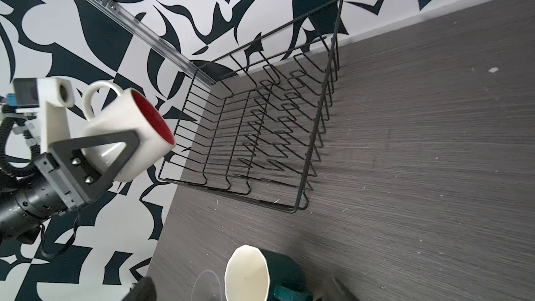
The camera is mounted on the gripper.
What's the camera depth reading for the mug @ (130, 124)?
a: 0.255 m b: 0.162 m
a: 0.255 m
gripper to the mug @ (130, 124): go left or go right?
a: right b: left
b: left
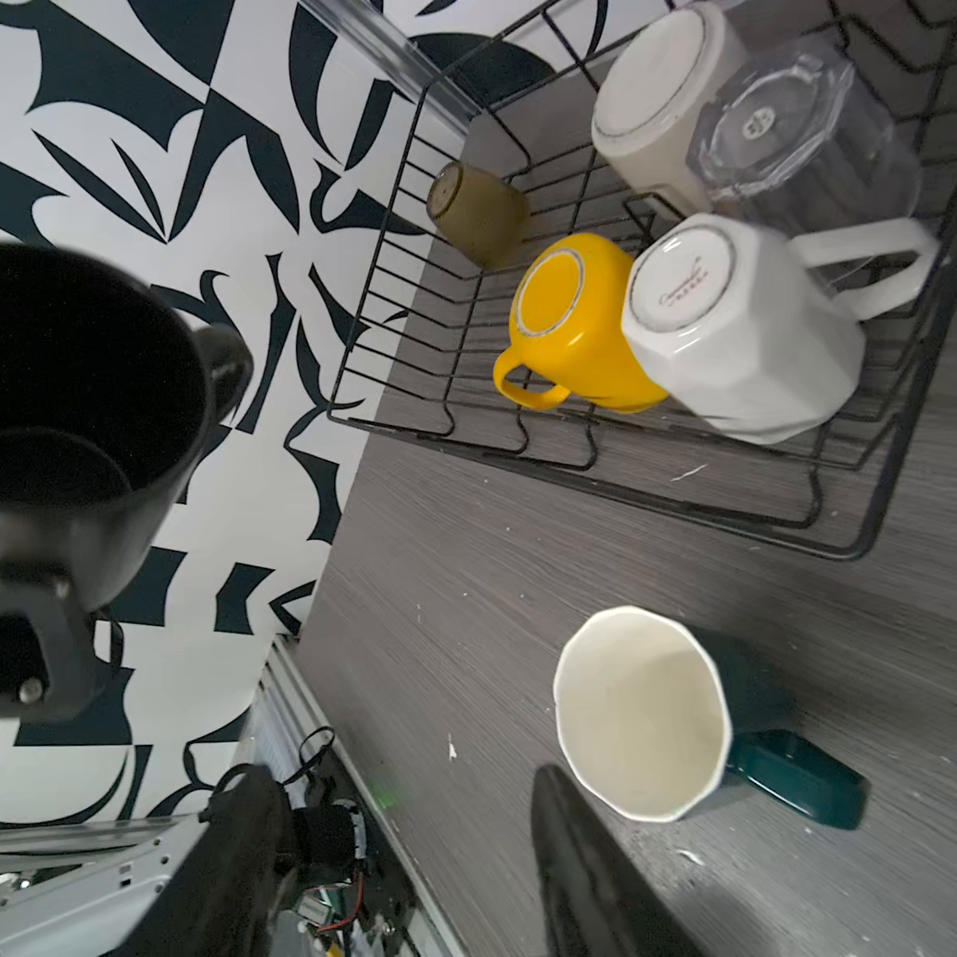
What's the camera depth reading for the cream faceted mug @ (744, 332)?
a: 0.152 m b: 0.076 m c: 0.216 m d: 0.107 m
c: 0.216 m
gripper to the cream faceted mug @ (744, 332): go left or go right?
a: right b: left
a: right
